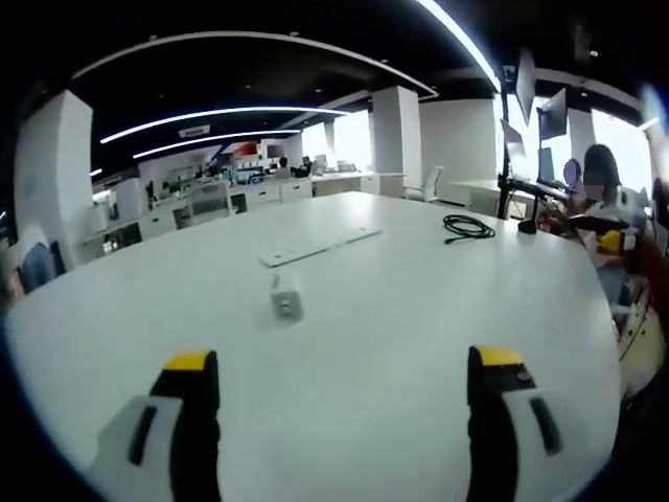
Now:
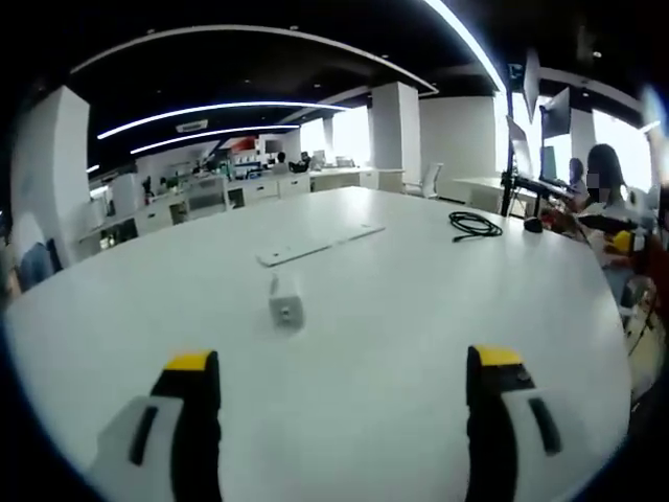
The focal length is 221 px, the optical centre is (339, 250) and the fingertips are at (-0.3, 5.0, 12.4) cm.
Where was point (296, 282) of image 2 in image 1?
[296, 283]
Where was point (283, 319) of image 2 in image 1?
[284, 318]
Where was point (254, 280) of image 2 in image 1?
[255, 281]
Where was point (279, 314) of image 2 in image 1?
[280, 313]
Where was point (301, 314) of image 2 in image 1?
[301, 314]
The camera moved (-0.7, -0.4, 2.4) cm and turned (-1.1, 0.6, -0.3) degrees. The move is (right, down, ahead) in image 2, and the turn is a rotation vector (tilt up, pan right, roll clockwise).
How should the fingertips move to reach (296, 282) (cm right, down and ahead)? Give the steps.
Same point in image 1: (296, 283)
Lens distortion: small
With the camera's turn undone = (296, 283) rotated by (1.1, -0.6, 0.3) degrees = (294, 279)
Disparity in y = 279 - 282 = -3 px, too small to triangulate
Depth ~ 23.7 cm
Right of the camera = (x - centre x) * depth / focal length = (296 - 339) * 23.7 / 221 = -4.6 cm
Down from the camera = (y - centre y) * depth / focal length = (282 - 250) * 23.7 / 221 = 3.4 cm
Offset = (right, down, depth) - fingertips = (-4.6, 3.4, 23.7) - (-0.3, 5.0, 12.4) = (-4.3, -1.6, 11.3) cm
Is that point where the fingertips would close? no
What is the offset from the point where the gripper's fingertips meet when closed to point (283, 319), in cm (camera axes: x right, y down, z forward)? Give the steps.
Same point in image 1: (284, 318)
Lens distortion: small
With the camera's turn undone = (284, 318) rotated by (1.1, -0.6, 0.3) degrees = (282, 313)
Disparity in y = 313 - 319 = -6 px, too small to triangulate
Depth ~ 22.0 cm
Right of the camera ~ -5.9 cm
Down from the camera ~ 7.2 cm
Offset = (right, down, depth) - fingertips = (-5.9, 7.2, 22.0) - (-0.3, 5.0, 12.4) = (-5.6, 2.2, 9.6) cm
Is that point where the fingertips would close? no
